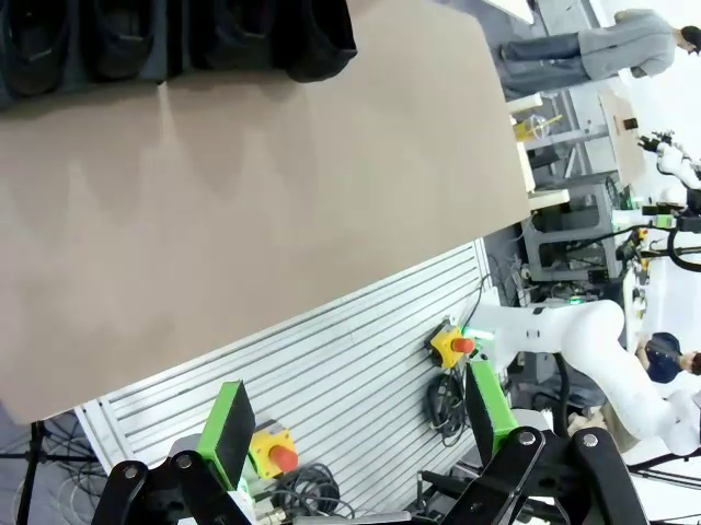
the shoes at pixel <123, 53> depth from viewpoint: 0.29 m.
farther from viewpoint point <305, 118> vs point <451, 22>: Point <451, 22>.
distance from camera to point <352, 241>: 0.63 m.
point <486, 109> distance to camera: 0.92 m.
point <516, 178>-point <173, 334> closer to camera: Point <173, 334>.
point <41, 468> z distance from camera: 0.92 m.
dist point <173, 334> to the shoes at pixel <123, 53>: 0.33 m.
